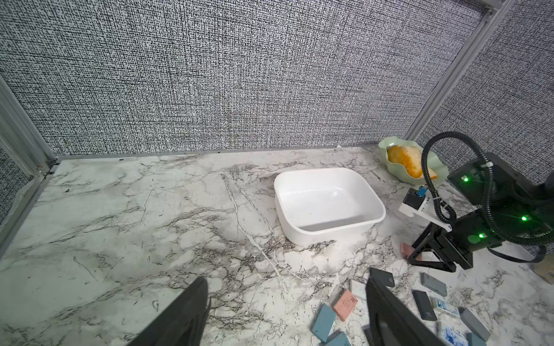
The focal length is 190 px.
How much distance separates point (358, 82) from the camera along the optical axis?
613mm

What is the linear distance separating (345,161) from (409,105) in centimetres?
37.1

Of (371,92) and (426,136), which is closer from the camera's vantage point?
(371,92)

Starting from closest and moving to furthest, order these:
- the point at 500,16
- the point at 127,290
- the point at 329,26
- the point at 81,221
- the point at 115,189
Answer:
the point at 127,290 → the point at 81,221 → the point at 115,189 → the point at 329,26 → the point at 500,16

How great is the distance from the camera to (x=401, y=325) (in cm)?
6.5

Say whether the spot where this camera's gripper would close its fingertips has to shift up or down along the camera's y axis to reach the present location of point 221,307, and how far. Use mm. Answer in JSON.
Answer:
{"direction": "down", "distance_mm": 138}

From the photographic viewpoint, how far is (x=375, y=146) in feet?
2.479

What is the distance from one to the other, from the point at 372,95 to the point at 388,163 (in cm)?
23.1

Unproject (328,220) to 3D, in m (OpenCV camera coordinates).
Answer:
(0.105, 0.098, 0.452)

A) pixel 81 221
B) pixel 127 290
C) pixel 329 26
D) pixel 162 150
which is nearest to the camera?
pixel 127 290

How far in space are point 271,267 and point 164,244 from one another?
0.194 metres

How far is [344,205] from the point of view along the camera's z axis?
0.496 m

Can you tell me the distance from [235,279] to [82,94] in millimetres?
473

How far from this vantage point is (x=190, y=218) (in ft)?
1.270

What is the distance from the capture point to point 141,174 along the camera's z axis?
435 mm

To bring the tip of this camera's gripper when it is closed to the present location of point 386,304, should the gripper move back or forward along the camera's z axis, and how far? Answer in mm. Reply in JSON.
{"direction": "back", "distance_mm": 20}

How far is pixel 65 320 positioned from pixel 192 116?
410 millimetres

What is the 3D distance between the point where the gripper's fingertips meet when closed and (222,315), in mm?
260

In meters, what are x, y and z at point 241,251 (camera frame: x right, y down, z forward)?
(-0.078, 0.133, 0.362)

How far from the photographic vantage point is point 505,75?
1.959ft

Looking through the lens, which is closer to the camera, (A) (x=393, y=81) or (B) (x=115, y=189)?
(B) (x=115, y=189)

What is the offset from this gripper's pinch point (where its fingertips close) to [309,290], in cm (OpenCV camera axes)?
(4.6, 13.8, 24.4)

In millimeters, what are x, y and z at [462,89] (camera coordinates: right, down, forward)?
(645, -292, 699)

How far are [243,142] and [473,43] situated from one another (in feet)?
2.693

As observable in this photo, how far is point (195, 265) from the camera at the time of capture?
0.330 meters

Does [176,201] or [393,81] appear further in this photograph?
[393,81]

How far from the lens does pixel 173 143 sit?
0.523 metres
